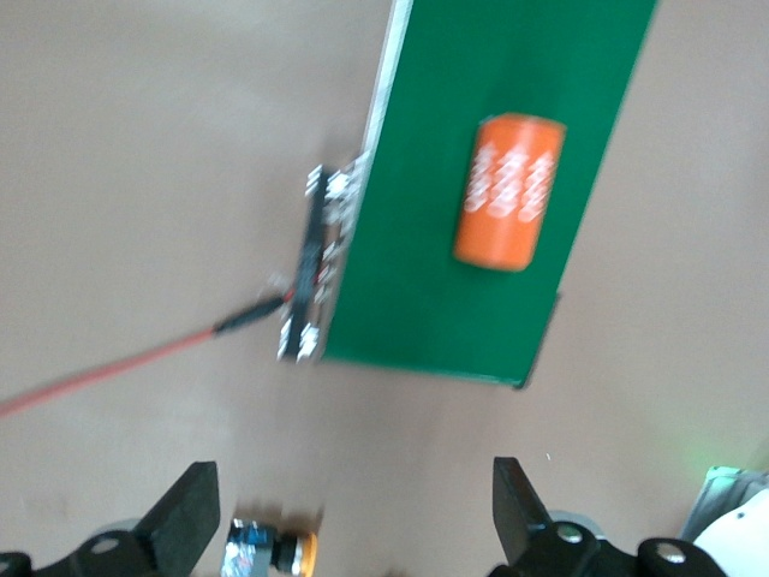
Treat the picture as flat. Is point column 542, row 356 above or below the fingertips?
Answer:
above
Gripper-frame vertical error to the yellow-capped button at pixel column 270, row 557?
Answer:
down: 7.3 inches
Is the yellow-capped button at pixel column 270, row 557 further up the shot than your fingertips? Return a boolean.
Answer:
false
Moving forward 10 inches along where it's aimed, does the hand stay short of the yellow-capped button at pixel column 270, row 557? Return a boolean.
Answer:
false
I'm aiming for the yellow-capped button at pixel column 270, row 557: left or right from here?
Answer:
left
